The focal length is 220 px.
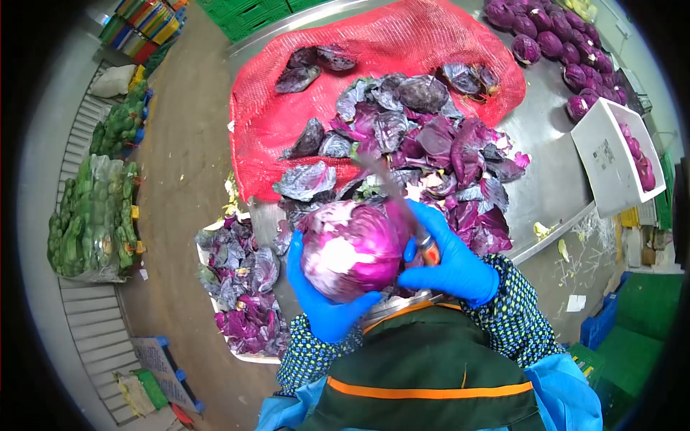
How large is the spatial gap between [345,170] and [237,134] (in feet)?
0.935

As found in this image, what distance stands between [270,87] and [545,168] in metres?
0.805

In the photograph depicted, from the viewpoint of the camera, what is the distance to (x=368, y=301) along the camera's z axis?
216 millimetres

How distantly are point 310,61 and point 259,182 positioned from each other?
0.392 meters

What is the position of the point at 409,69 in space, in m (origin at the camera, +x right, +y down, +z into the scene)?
(0.140, -0.359, 0.455)

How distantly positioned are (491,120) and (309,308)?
56.1cm

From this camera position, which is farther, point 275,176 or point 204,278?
point 204,278

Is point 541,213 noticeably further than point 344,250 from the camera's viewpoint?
Yes

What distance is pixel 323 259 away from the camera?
207 millimetres

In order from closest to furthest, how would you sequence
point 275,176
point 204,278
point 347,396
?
point 347,396 < point 275,176 < point 204,278

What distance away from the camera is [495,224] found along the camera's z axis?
42.3cm

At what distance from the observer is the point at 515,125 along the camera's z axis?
1.554 ft

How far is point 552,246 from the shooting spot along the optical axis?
108.0cm

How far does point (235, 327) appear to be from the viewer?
27.51 inches

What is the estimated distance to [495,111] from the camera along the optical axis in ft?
1.385

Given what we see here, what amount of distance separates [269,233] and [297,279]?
347mm

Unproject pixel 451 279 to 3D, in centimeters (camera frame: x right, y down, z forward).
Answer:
(10.0, 6.7, 20.2)

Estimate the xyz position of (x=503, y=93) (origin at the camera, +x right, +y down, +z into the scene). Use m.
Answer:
(0.371, -0.296, 0.390)

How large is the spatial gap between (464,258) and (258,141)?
56.0 centimetres

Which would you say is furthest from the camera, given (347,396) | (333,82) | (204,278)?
(204,278)

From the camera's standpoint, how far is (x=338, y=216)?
0.211 metres

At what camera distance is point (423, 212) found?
232mm

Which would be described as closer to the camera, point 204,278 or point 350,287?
point 350,287
